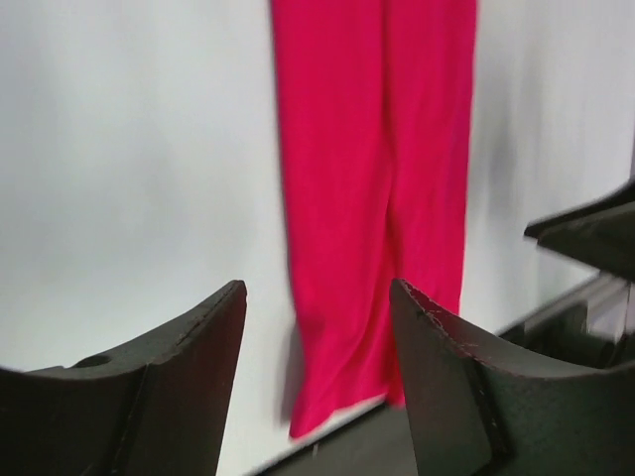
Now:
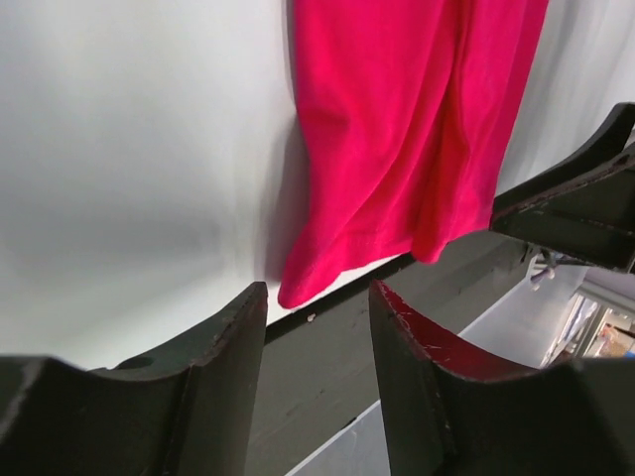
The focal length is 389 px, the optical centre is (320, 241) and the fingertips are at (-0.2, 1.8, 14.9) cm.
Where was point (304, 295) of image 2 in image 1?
[307, 426]
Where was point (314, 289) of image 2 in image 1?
[314, 422]
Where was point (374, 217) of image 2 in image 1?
[353, 373]
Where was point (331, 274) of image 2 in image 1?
[326, 411]
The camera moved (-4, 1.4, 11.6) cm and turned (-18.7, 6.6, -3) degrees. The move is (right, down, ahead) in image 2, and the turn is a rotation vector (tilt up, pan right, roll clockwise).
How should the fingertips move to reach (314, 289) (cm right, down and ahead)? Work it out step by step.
In image 1: (314, 422)
Lens distortion: small
With the camera's turn undone = (314, 422) rotated by (18.7, -6.6, 3) degrees = (265, 283)
Disparity in x = 265 - 314 = -49 px
Pixels from centre = 265 - 320 = -55 px
Depth = (focal length · move right - pixels from centre · move ahead) / disparity = (389 · (-4) - (-55) · 11.6) / (-49) = (-1556 - (-638)) / (-49) = -918 / (-49) = 18.7 cm
Right of the camera = (x - centre x) · depth / focal length = (314 - 320) · 18.7 / 389 = -0.3 cm
Down from the camera = (y - centre y) · depth / focal length = (289 - 241) · 18.7 / 389 = 2.3 cm
From the fingertips = (right, down, depth) - fingertips = (-0.3, 2.3, 18.7) - (-0.2, 1.8, 14.9) = (-0.1, 0.5, 3.8) cm
If I closed now, would that point be between the fingertips? no
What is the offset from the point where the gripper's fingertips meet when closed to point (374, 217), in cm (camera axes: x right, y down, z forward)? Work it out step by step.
In image 1: (353, 373)
Lens distortion: small
With the camera's turn undone = (353, 373) rotated by (18.7, -6.6, 3) degrees = (304, 241)
Disparity in x = 304 - 374 = -70 px
Pixels from centre = 304 - 320 = -16 px
Depth = (focal length · move right - pixels from centre · move ahead) / disparity = (389 · (-4) - (-16) · 11.6) / (-70) = (-1556 - (-185.6)) / (-70) = -1370.4 / (-70) = 19.6 cm
Right of the camera = (x - centre x) · depth / focal length = (374 - 320) · 19.6 / 389 = 2.7 cm
Down from the camera = (y - centre y) · depth / focal length = (217 - 241) · 19.6 / 389 = -1.2 cm
From the fingertips = (right, down, depth) - fingertips = (2.7, -1.2, 19.6) - (-0.2, 1.8, 14.9) = (2.9, -3.0, 4.7) cm
If I closed now, would that point be between the fingertips? no
